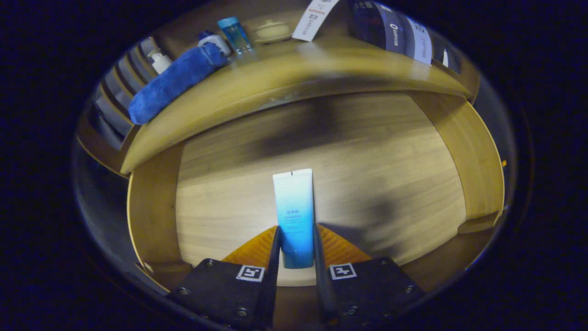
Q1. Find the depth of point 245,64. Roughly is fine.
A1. 5 inches

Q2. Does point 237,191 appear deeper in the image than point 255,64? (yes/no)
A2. yes

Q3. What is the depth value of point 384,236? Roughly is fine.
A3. 5 inches

